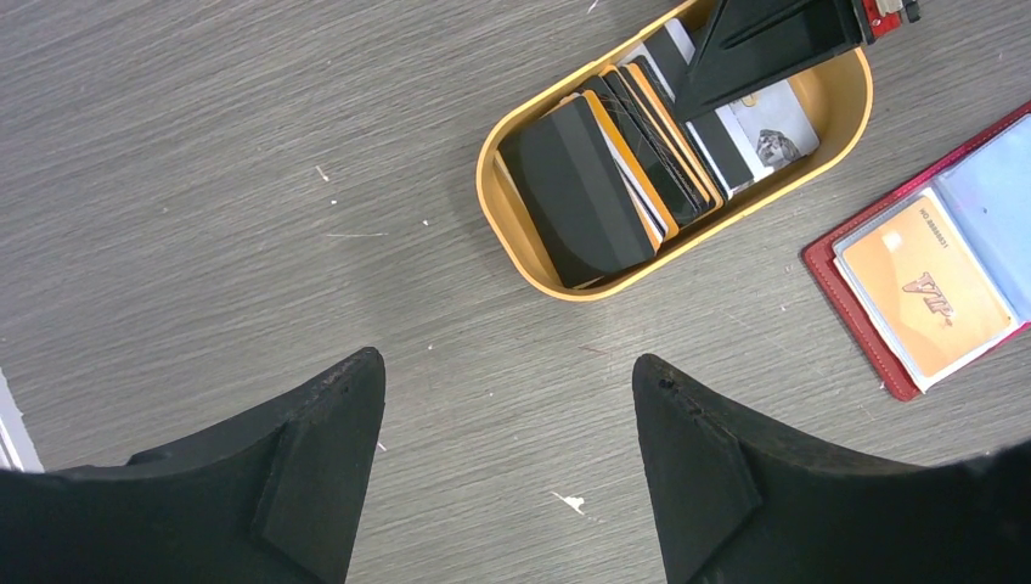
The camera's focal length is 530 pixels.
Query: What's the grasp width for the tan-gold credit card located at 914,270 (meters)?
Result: 0.058m
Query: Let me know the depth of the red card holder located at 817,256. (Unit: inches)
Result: 11.4in
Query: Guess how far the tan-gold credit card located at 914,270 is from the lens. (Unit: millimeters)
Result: 281mm
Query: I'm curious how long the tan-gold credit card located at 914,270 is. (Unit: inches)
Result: 3.6in
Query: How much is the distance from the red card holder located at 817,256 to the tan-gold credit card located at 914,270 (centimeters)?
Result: 5.0cm
